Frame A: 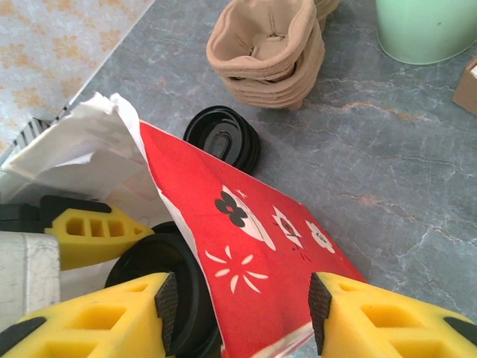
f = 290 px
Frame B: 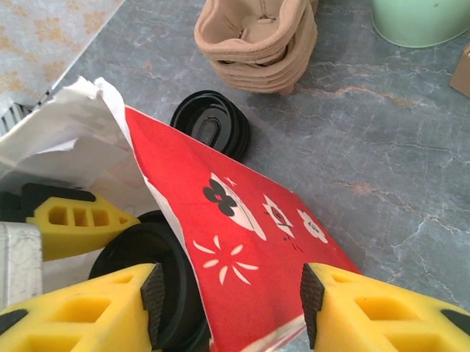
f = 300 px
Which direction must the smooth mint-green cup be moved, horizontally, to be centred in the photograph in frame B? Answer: left
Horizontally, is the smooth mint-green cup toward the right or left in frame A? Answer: right
